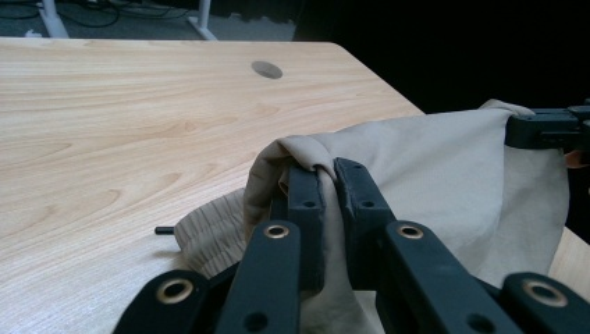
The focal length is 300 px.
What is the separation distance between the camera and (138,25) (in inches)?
65.52

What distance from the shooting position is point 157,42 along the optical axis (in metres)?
0.410

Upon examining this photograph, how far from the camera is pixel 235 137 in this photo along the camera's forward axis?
33.0cm

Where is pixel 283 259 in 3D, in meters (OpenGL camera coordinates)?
(-0.002, -0.019, -0.062)

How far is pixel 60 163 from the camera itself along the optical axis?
0.237 m

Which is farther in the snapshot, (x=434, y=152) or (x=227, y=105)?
(x=227, y=105)

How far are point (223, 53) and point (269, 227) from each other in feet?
1.413

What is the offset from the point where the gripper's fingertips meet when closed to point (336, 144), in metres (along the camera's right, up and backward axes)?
(0.007, 0.016, -0.013)

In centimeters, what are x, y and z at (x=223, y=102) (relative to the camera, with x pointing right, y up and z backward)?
(-8.5, 7.8, -36.5)

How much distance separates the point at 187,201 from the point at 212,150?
6.7 centimetres

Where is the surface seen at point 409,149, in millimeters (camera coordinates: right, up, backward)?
(62, 9, -161)

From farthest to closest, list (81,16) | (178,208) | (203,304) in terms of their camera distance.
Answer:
(81,16) > (178,208) > (203,304)

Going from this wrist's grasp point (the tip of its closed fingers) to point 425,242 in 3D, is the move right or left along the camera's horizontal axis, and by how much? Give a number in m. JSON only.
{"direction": "right", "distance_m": 0.018}

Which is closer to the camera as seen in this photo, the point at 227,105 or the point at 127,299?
the point at 127,299

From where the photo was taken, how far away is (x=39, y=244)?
0.195m

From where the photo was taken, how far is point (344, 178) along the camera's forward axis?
0.093 meters

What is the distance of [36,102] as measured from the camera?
0.270 meters

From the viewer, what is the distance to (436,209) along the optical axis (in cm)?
14.8

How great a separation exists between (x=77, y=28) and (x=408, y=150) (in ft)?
5.994

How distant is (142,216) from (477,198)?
0.754 ft

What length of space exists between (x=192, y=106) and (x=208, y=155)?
7.6 cm

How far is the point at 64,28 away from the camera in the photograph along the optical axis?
1.372 metres

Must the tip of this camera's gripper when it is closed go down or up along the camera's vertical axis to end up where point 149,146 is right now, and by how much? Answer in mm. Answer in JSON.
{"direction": "up", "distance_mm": 25}

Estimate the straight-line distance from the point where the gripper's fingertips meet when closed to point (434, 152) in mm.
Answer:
93

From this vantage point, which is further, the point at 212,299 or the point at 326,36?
the point at 326,36

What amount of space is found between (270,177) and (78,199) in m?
0.185

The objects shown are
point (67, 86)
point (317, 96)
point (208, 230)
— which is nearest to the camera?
point (208, 230)
